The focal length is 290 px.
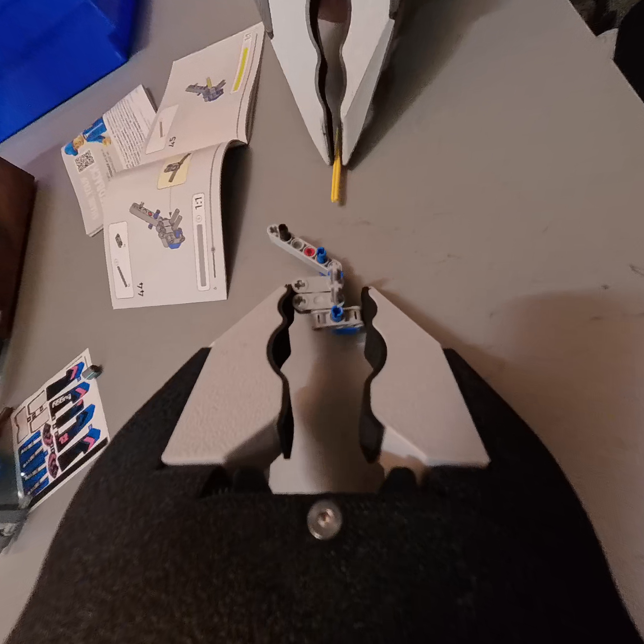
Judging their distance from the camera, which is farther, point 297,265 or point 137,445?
point 297,265

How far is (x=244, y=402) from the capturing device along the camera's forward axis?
77 mm

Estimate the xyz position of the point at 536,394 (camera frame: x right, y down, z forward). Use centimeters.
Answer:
(8.8, 3.0, 11.7)

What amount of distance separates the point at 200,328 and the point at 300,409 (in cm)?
8.8

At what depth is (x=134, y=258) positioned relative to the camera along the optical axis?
21.1 cm

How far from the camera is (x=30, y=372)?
0.773 ft

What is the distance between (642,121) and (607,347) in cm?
10.9

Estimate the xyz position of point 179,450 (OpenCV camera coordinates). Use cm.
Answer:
(-3.2, 2.9, 6.5)

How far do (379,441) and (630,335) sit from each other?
0.117 m

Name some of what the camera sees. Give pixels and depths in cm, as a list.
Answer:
- sticker sheet (57, 423): 20.9 cm
- long grey beam (304, 248): 15.4 cm
- table (505, 199): 14.2 cm
- small grey Lego assembly (320, 304): 12.7 cm
- open instruction booklet (169, 236): 19.9 cm
- blue bin (38, 50): 30.5 cm

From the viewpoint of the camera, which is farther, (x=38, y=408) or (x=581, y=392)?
(x=38, y=408)

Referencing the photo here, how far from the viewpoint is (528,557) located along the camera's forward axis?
0.046 meters

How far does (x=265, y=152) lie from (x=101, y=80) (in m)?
0.294

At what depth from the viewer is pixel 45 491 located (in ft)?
0.640

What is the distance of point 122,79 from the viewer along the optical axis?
0.321m

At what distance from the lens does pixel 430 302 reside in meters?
0.142

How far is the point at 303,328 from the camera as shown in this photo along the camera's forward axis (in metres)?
0.162

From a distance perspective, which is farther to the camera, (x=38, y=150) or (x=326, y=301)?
(x=38, y=150)
